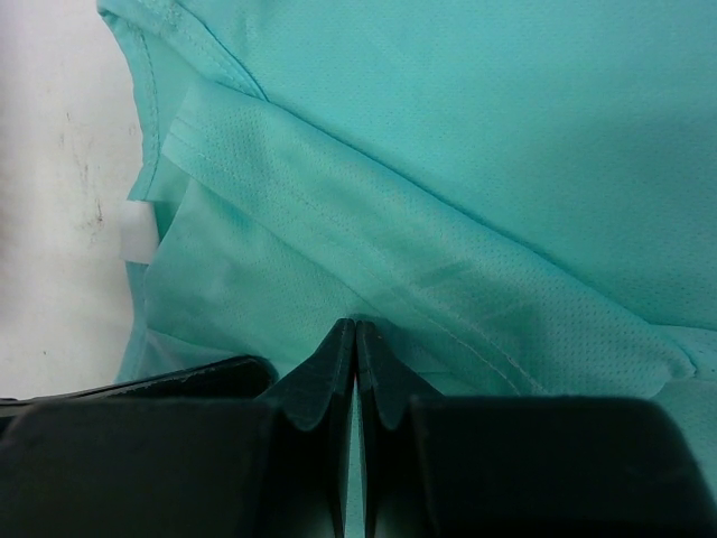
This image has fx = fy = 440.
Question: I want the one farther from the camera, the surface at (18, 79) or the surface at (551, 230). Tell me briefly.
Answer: That would be the surface at (18, 79).

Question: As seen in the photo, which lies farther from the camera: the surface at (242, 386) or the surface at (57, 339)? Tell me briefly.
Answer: The surface at (57, 339) is more distant.

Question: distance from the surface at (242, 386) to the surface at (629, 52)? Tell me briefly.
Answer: I get 6.1 inches.

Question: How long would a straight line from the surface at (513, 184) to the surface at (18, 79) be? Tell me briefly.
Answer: About 9.9 inches, straight-line.

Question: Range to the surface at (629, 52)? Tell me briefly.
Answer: Around 4.4 inches.

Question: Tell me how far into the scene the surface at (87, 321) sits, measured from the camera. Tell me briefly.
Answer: 8.8 inches from the camera.

